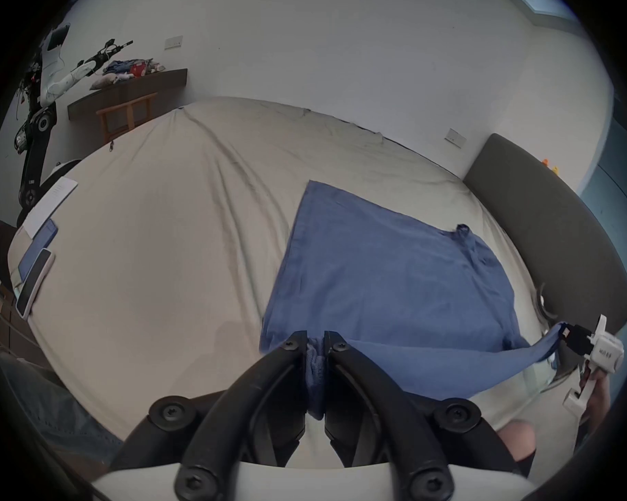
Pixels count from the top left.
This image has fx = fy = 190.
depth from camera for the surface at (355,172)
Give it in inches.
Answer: 22.1
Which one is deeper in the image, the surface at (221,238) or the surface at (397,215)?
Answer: surface at (397,215)
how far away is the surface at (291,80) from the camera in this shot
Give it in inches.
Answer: 36.1
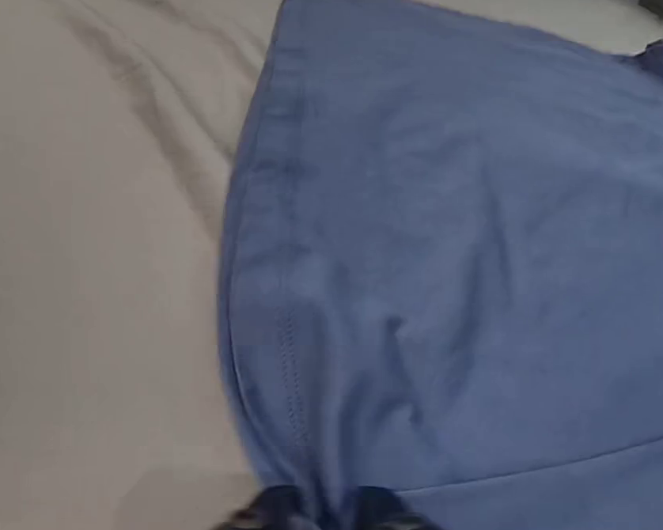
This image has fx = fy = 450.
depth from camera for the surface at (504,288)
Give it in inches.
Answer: 7.2
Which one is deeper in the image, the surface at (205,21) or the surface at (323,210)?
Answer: surface at (205,21)
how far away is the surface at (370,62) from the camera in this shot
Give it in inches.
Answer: 11.2
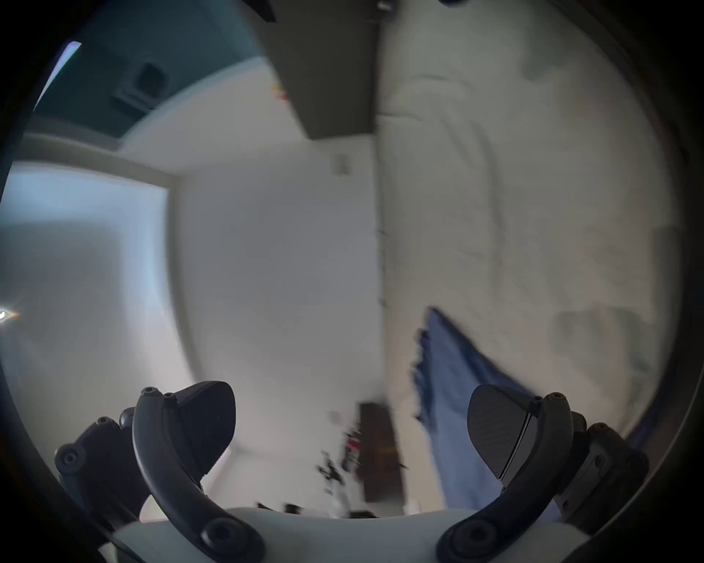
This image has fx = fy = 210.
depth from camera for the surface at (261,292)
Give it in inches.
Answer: 60.4
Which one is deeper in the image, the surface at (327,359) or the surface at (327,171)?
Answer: surface at (327,359)
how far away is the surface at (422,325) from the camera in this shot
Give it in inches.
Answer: 22.1
